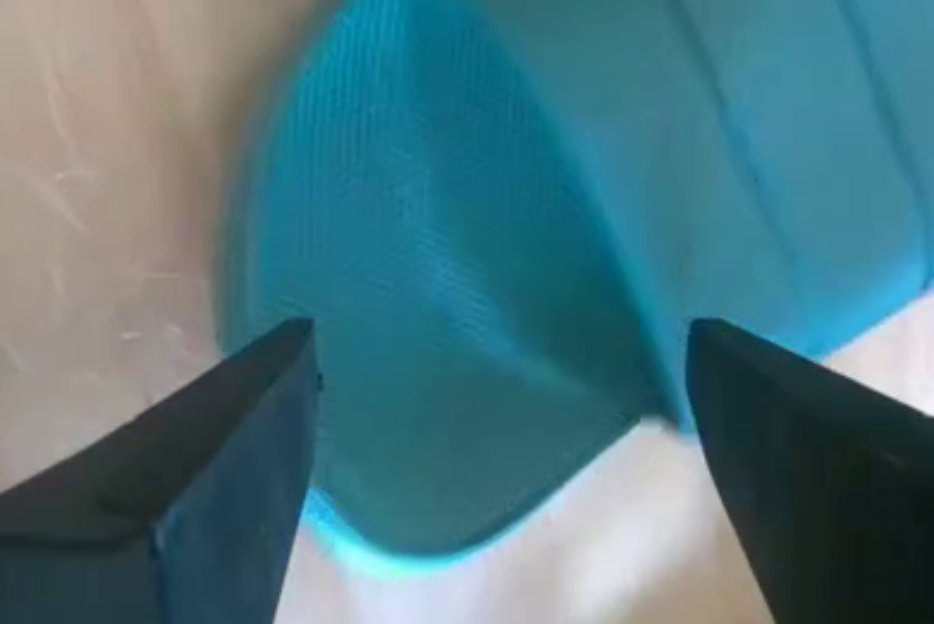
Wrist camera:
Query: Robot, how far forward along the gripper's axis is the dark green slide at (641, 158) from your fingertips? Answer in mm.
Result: In the pointing direction, the distance still to close between the jaws and the dark green slide at (641, 158) is 44 millimetres.
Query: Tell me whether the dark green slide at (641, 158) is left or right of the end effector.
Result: To reach the dark green slide at (641, 158), the hand has to go right.
